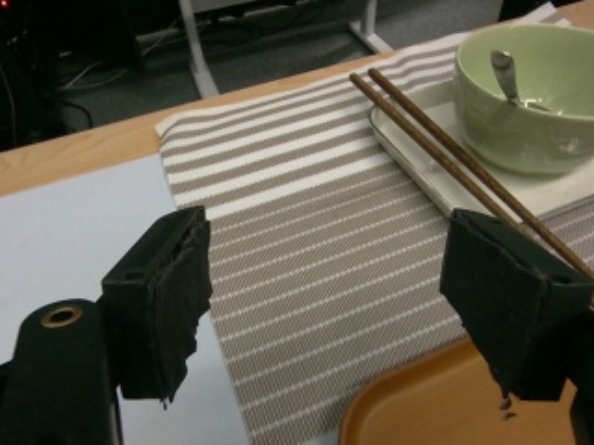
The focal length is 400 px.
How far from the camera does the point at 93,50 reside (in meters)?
1.530

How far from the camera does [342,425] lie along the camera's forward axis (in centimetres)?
17.1

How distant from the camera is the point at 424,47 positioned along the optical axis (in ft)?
1.391

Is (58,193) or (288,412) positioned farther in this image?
(58,193)

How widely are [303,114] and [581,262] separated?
232mm

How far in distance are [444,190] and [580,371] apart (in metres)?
0.219

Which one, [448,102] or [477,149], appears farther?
[448,102]

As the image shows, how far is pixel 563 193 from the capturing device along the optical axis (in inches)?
10.65

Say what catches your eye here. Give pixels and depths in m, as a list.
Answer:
- placemat [314, 230]: 0.263 m

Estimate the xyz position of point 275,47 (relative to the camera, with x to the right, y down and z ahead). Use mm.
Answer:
(-92, -762, 1746)

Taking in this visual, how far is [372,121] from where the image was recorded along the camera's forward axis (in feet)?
1.019

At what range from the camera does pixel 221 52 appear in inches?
68.44

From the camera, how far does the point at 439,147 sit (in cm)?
30.1

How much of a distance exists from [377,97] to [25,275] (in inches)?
10.94

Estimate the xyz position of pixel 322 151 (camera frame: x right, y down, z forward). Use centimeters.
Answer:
(2.0, -5.6, 31.8)

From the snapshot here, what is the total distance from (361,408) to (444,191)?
0.159 metres

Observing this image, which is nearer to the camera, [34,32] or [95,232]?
[95,232]

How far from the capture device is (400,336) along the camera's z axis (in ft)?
0.695
